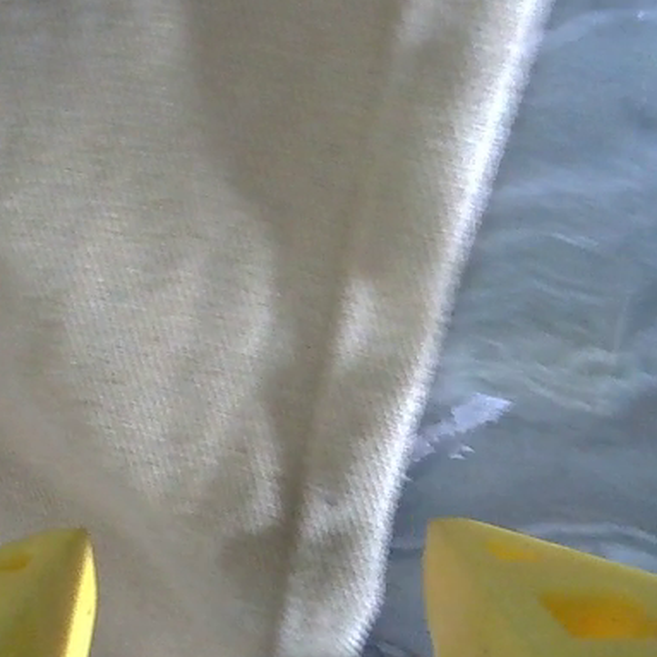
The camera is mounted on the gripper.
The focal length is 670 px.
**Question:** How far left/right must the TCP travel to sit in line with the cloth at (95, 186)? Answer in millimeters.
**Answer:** 29 millimeters left.

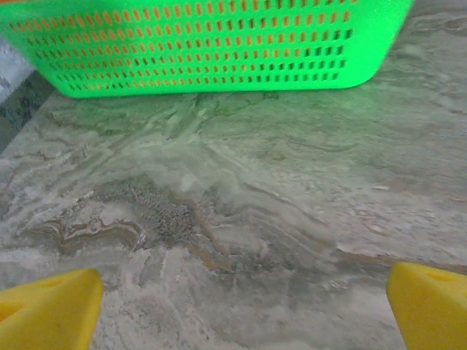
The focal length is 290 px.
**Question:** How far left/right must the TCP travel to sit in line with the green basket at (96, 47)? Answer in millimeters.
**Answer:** 110 millimeters left.

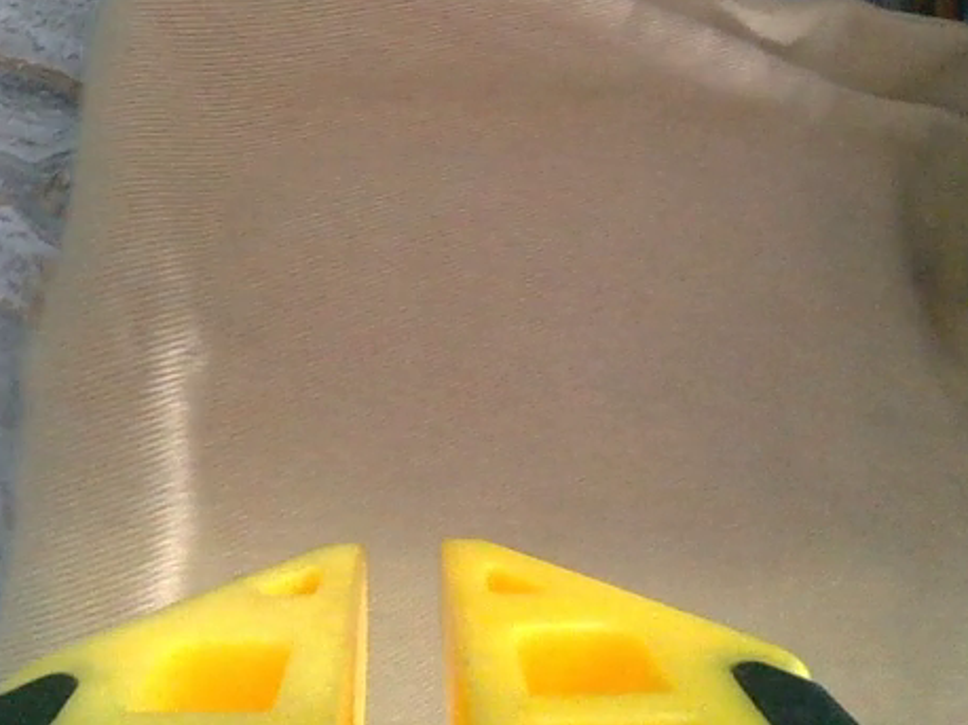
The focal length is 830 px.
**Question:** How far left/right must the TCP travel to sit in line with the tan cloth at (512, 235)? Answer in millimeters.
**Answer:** 32 millimeters right.

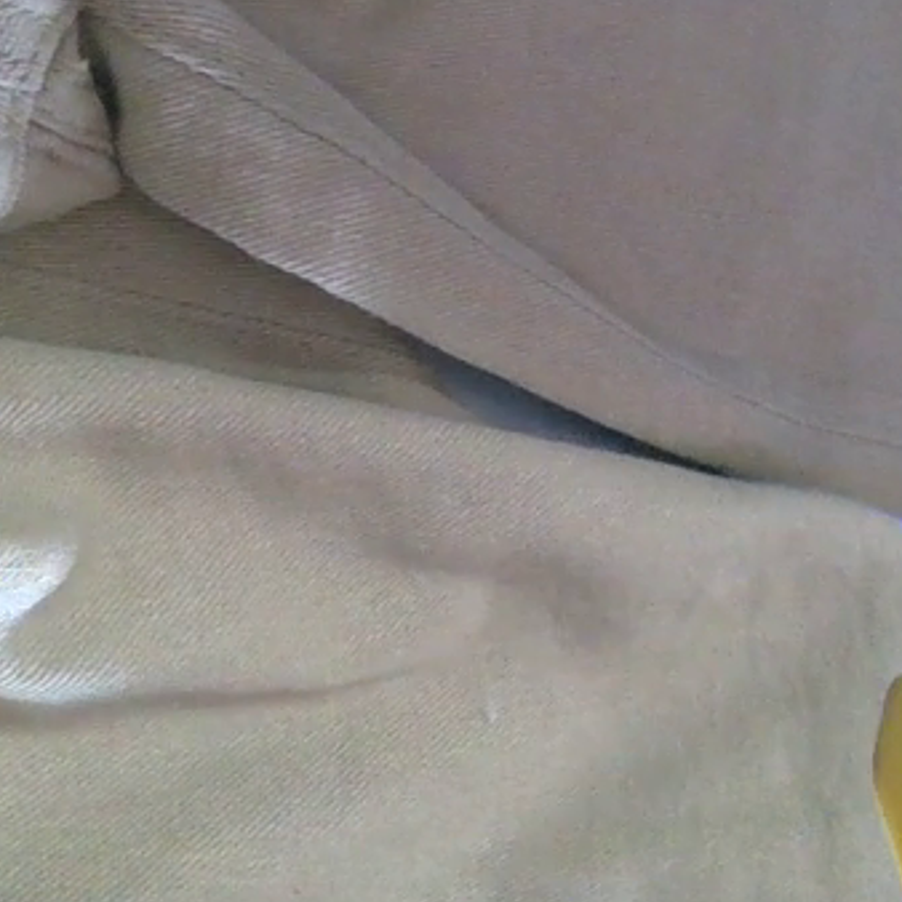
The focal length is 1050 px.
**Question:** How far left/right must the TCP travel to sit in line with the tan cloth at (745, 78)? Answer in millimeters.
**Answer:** 81 millimeters right.

